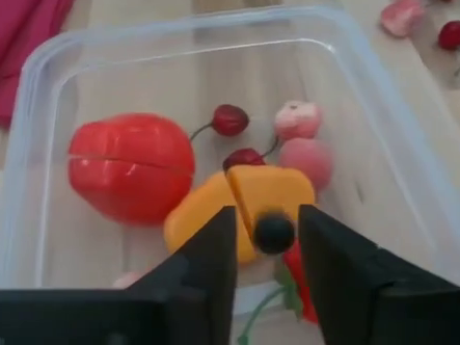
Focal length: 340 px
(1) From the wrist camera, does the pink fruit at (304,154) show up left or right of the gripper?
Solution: Right.
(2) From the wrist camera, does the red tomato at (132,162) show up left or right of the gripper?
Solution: Left.
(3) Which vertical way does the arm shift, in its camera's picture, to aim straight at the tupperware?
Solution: Up.
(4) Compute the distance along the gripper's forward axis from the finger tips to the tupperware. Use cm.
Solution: 17.7 cm.
